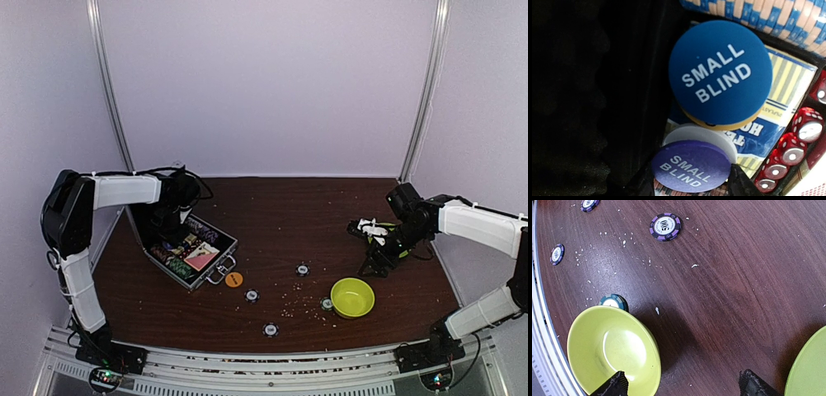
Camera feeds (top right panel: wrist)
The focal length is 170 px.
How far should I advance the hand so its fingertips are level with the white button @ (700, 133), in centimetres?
0.9 cm.

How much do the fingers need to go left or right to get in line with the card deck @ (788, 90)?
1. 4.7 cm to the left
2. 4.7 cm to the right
2

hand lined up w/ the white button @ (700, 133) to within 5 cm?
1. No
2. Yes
2

